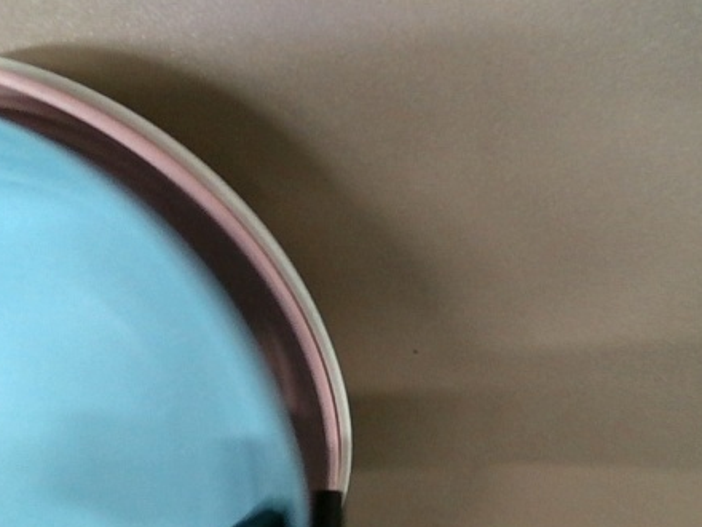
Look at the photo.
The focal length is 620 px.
Determine whether the blue plate seen at x=32, y=388 is positioned at a distance of less than 10 in from the camera. It may not be in the frame, in which case answer 'absent'. -> yes
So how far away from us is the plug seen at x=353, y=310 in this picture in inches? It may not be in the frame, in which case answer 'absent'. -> absent
